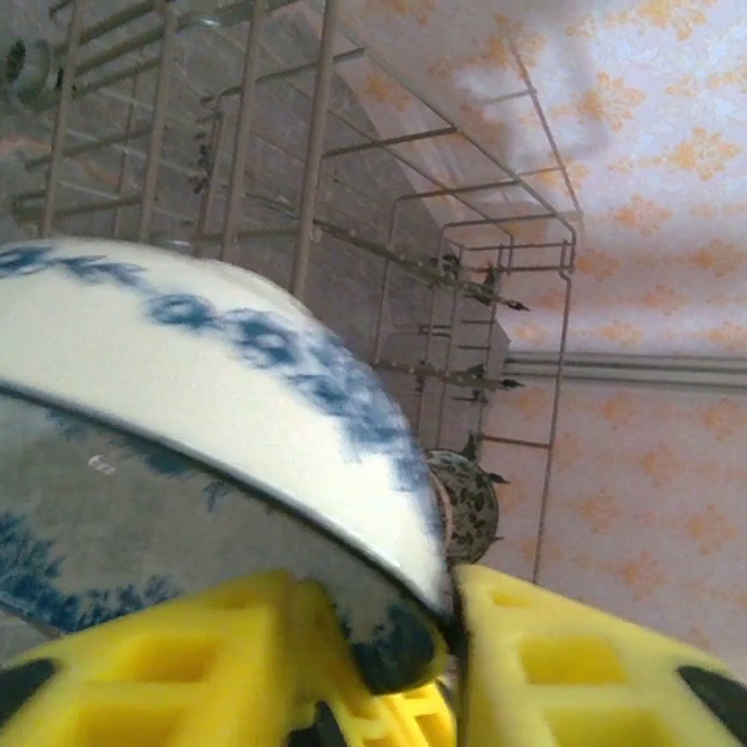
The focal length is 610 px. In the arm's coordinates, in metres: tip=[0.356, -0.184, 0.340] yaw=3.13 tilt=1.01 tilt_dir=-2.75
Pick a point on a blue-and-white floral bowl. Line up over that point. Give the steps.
Blue-and-white floral bowl: pixel (52, 494)
Where the gripper would land: (77, 508)
Gap right in the image: about -0.004 m
Gap up in the image: about 0.004 m
Image right, in the arm's axes = (cos(yaw), sin(yaw)) = (cos(3.13), sin(3.13)) = (-1.000, 0.012)
Image up, in the arm's axes = (-sin(yaw), cos(yaw)) = (-0.012, -1.000)
Move = gap right * image right + gap up * image up = -0.004 * (-1.000, 0.012) + 0.004 * (-0.012, -1.000) = (0.004, -0.004) m
New position = tip + move = (0.356, -0.184) + (0.004, -0.004) = (0.360, -0.188) m
Distance to move = sqrt(0.004^2 + (-0.004)^2) = 0.006 m
Lined up before the move (within 0.02 m)? 0.006 < 0.02, so yes
